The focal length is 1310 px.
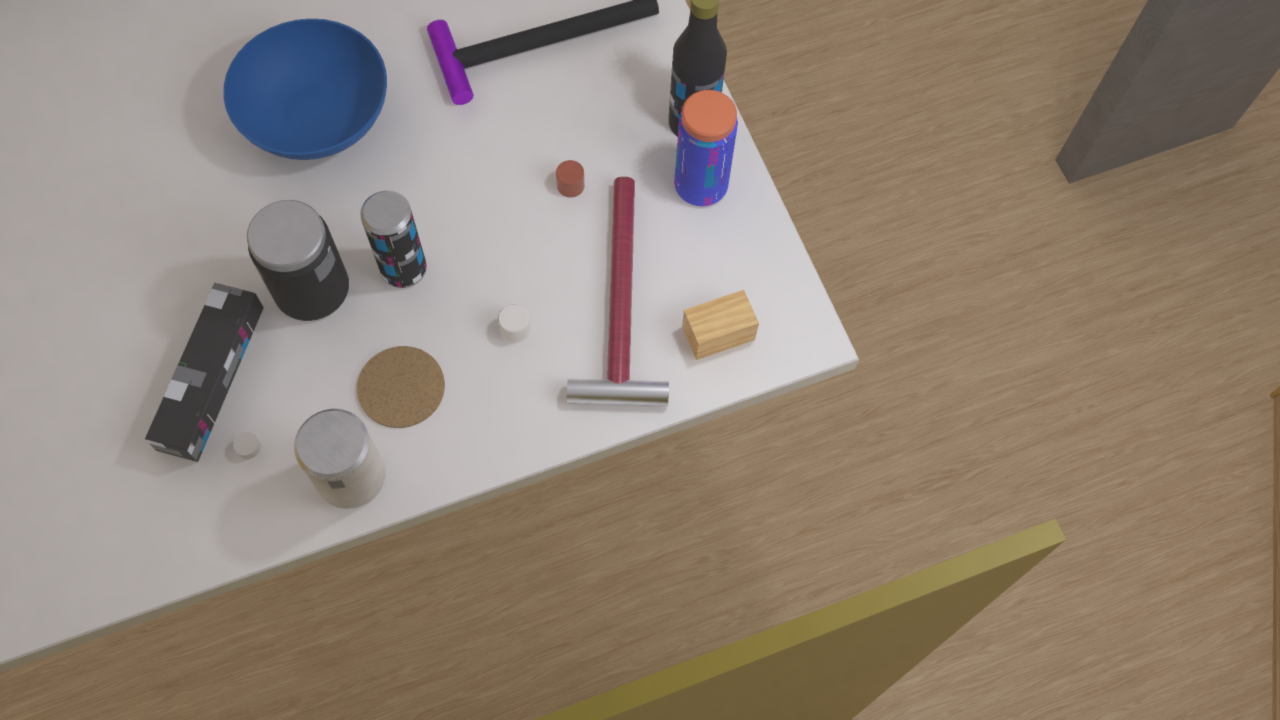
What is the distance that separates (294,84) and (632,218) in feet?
1.47

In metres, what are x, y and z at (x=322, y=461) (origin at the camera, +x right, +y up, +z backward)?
(-0.312, -0.100, -1.291)

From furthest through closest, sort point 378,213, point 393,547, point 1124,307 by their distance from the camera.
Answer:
1. point 1124,307
2. point 393,547
3. point 378,213

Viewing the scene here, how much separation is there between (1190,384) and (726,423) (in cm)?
86.6

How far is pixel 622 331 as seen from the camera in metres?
1.44

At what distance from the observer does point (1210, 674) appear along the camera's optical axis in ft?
7.30

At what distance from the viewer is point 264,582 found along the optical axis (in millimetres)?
2259

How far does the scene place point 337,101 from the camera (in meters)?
1.58

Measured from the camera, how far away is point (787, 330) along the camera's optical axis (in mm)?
1476

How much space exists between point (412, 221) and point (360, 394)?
20.0 cm

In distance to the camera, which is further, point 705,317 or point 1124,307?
point 1124,307

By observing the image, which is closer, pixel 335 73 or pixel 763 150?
pixel 335 73

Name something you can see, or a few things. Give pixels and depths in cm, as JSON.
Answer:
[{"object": "can", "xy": [394, 238], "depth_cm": 137.8}, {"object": "bottle", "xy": [696, 58], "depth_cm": 142.9}]

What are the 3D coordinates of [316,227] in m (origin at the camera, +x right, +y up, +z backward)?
(-0.336, 0.138, -1.366)

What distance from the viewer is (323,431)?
1.30m

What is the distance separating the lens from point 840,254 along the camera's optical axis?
8.290 ft

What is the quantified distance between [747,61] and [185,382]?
1.61m

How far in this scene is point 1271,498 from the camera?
235.0cm
